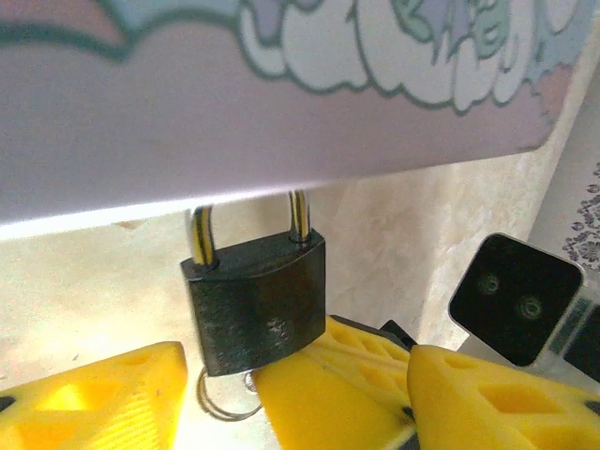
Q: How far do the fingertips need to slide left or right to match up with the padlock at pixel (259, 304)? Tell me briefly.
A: About 0.9 cm to the left, I think.
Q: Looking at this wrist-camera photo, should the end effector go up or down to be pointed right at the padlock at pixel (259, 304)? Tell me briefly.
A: That's a move up.
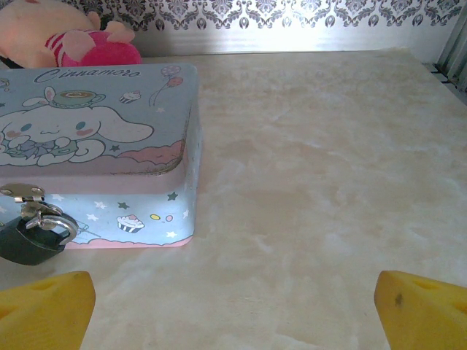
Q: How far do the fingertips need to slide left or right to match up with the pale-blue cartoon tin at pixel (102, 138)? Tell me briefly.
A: About 7.7 cm to the left, I think.
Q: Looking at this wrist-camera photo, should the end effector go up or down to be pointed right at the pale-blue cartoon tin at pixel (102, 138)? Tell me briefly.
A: That's a move up.
